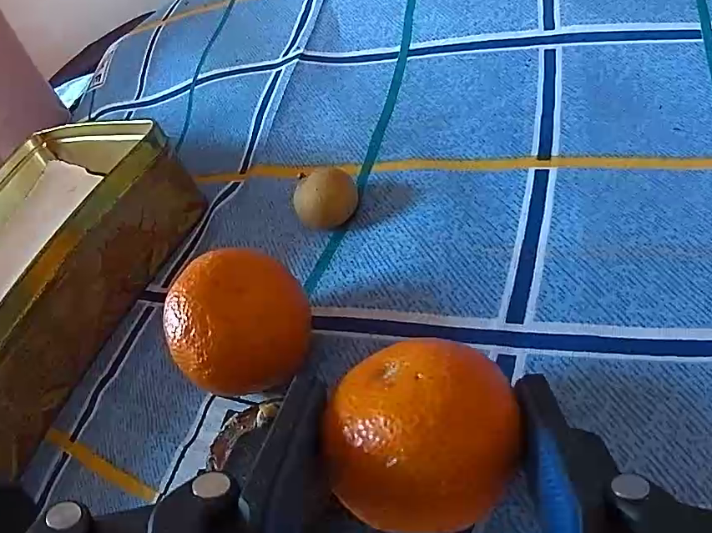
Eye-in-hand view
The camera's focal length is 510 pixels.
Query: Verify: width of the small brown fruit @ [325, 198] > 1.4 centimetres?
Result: yes
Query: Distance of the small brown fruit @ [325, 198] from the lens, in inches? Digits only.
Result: 7.6
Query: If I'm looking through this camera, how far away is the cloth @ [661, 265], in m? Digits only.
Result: 0.149
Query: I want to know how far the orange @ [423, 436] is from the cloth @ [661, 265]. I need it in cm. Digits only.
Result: 10.0
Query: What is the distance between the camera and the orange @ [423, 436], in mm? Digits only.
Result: 92
